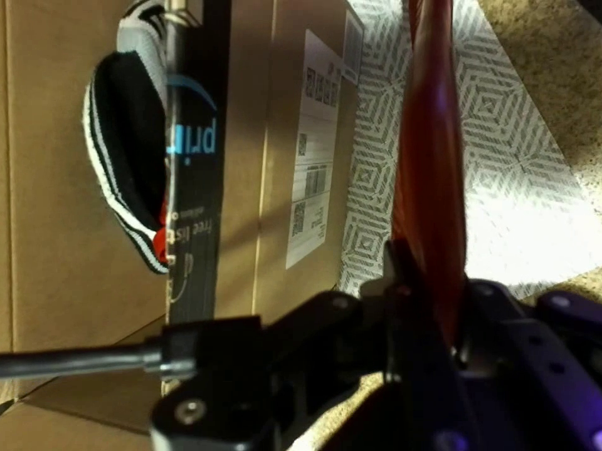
Farther one, the surface at 591,278 or the surface at 73,260?
surface at 591,278
The surface at 36,191 is further than the surface at 411,290 by how much in centimetres? A rough figure will do. Number only.
19
Length of the straight line joining the surface at 73,260 and the surface at 108,223 in centimetres? A rough figure will do. Number only.
4
